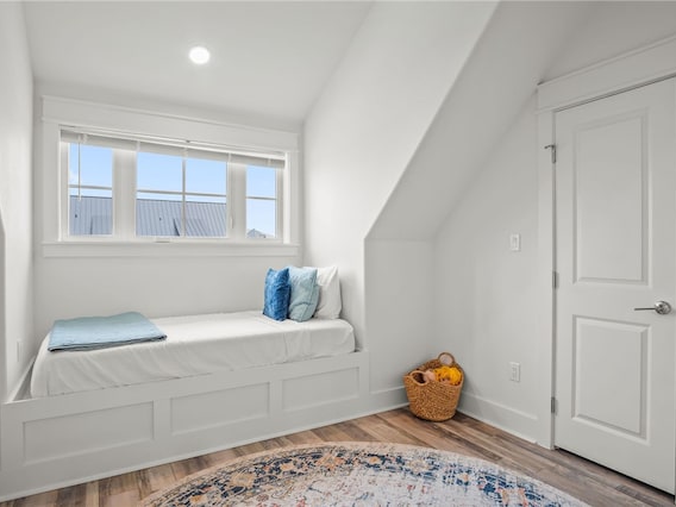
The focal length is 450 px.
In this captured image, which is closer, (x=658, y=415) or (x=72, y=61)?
(x=658, y=415)

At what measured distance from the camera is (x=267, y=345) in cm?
261

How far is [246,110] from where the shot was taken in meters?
3.43

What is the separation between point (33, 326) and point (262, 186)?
188 cm

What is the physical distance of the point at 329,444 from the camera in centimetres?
250

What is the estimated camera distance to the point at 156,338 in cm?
235

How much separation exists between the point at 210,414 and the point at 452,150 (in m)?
2.05

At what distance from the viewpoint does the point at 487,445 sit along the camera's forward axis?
251 cm

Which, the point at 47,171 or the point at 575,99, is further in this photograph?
the point at 47,171

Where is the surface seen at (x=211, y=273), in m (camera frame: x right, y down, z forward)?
(-0.95, 0.15, 3.34)

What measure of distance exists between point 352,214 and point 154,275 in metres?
1.47

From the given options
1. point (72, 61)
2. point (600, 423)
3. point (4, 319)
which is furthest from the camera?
point (72, 61)

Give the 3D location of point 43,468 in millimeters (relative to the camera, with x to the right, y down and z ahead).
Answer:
(-1345, 981, 2012)

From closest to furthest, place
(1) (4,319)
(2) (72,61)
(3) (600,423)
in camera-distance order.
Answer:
1. (1) (4,319)
2. (3) (600,423)
3. (2) (72,61)

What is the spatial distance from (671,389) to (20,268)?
126 inches

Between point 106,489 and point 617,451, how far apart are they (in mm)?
2436

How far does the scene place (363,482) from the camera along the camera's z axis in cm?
207

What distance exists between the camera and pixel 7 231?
1.96 metres

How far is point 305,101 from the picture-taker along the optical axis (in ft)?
11.5

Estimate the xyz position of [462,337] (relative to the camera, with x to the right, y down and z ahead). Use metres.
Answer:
(0.85, 0.58, 3.07)

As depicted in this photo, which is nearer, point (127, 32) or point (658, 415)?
point (658, 415)

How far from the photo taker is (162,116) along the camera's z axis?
314 centimetres

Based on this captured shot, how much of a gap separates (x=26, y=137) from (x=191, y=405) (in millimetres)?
1778
